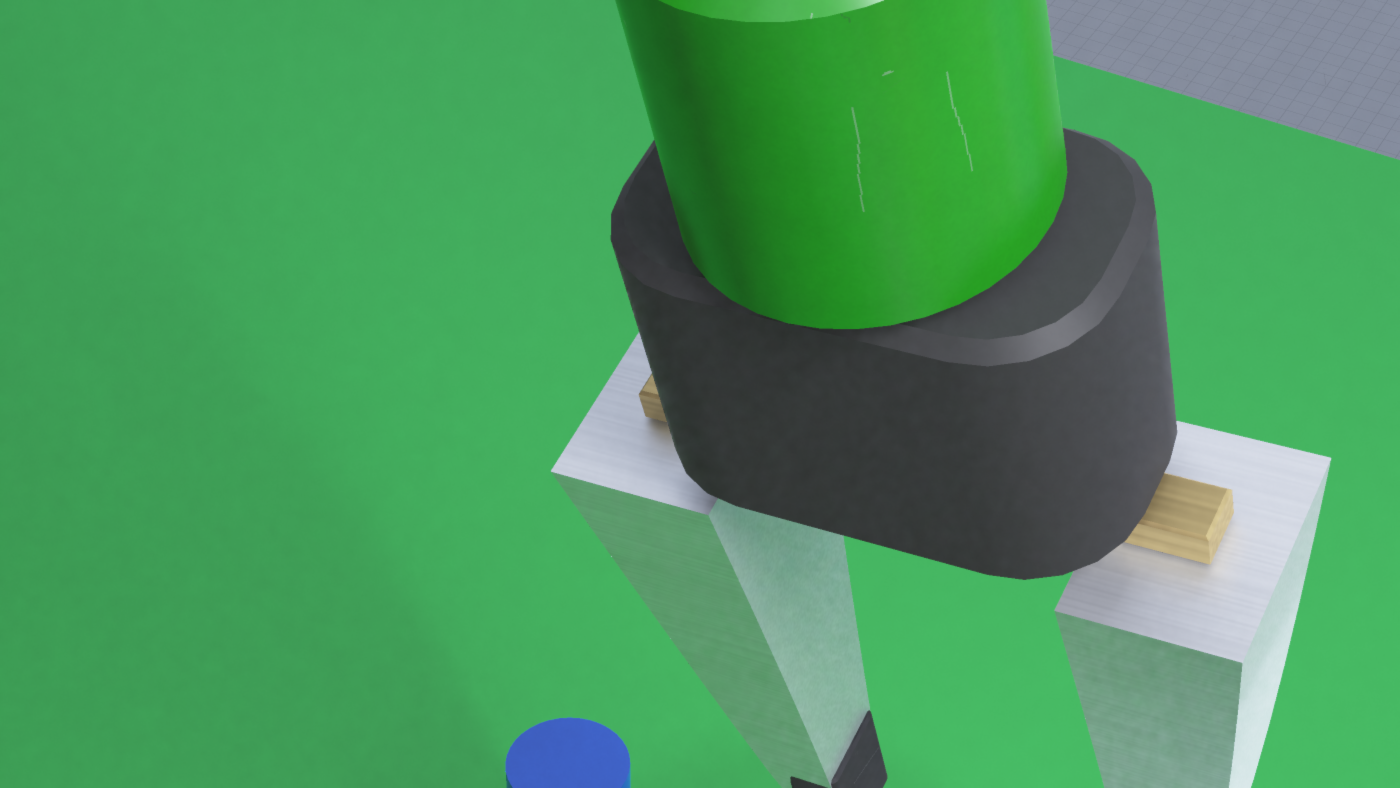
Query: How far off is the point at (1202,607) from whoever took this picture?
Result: About 36 cm
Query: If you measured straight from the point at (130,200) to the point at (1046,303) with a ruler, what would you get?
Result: About 76 cm
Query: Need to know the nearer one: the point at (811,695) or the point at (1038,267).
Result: The point at (1038,267)
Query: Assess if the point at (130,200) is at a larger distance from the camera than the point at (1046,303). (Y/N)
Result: Y
